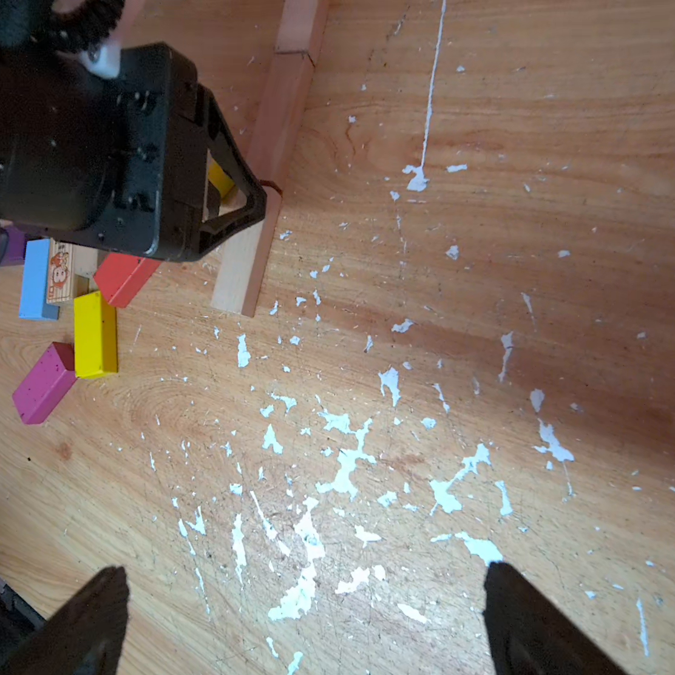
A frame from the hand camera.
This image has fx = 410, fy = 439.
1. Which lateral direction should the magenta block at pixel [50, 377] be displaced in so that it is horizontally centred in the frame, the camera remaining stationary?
right
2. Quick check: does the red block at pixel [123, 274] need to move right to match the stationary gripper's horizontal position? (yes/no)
yes
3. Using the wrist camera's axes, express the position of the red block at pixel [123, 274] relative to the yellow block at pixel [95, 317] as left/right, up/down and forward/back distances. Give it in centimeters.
2.5 to the right, 2.8 up, 1.0 back
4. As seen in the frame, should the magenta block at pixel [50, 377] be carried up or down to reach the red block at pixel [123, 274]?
up
